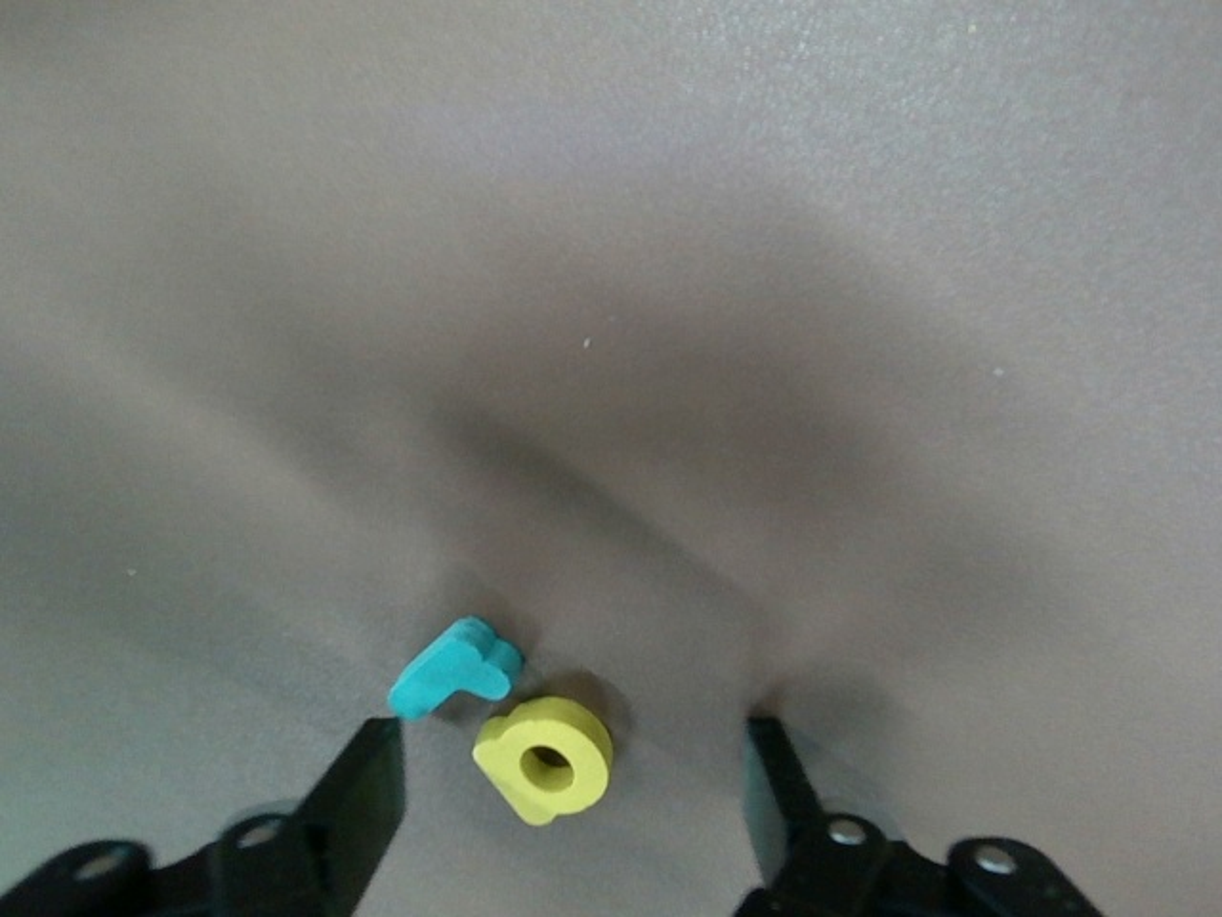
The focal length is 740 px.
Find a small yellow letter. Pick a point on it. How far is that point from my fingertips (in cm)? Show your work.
Where the fingertips would meet: pixel (570, 746), depth ≈ 16.4 cm
Small yellow letter: pixel (545, 755), depth ≈ 15.3 cm
Forward = object depth − fingertip depth = 15.3 − 16.4 = -1.1 cm
Right of the fingertips ≈ -0.5 cm
Down from the fingertips ≈ -0.2 cm
Total distance = √(forward² + right² + down²) = √((-1.1)² + (-0.5)² + (-0.2)²) = 1.2 cm
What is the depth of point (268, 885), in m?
0.094
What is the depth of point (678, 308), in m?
0.119
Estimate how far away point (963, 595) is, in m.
0.130
